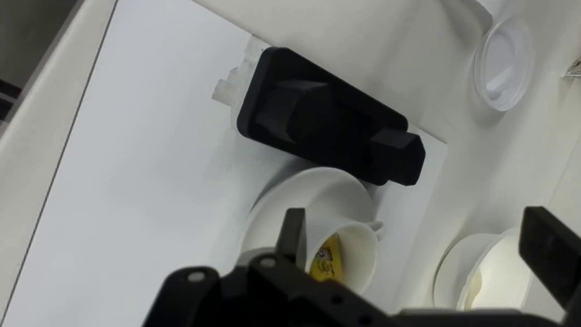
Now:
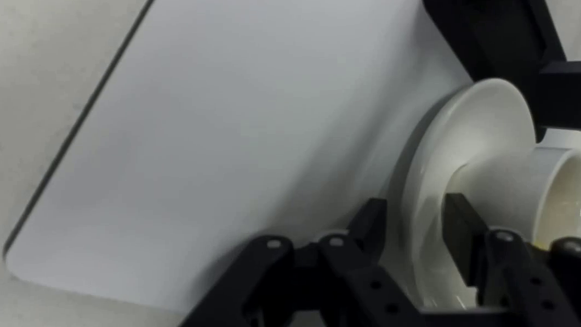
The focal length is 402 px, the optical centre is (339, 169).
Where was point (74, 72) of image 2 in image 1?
[10, 251]
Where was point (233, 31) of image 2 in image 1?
[94, 203]
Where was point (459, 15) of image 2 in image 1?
[267, 137]
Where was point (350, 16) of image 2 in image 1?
[177, 164]
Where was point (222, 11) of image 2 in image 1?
[84, 196]
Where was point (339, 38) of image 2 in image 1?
[172, 179]
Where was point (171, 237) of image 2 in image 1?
[80, 307]
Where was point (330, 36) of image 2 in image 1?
[164, 180]
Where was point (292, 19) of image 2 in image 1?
[133, 182]
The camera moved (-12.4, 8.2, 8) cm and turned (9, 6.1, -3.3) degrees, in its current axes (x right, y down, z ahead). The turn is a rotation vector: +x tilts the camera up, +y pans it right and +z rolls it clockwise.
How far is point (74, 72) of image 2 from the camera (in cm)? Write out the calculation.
In image 1: (10, 251)
Lens distortion: small
Corrected for the turn = (10, 251) rotated by (-9, -6.1, 3.3) degrees = (-94, 308)
Disparity in y = 308 - 72 = 236 px
Pixels from centre = 308 - 169 = 139 px
Depth = (focal length * move down - pixels from centre * move ahead) / disparity = (402 * 8.2 - 139 * 8) / 236 = (3296.4 - 1112) / 236 = 2184.4 / 236 = 9.3 cm
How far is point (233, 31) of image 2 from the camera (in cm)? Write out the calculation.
In image 1: (94, 203)
Lens distortion: small
Corrected for the turn = (94, 203) rotated by (-9, -6.1, 3.3) degrees = (20, 256)
Disparity in y = 256 - 31 = 225 px
Pixels from centre = 256 - 169 = 87 px
Depth = (focal length * move down - pixels from centre * move ahead) / disparity = (402 * 8.2 - 87 * 8) / 225 = (3296.4 - 696) / 225 = 2600.4 / 225 = 11.6 cm
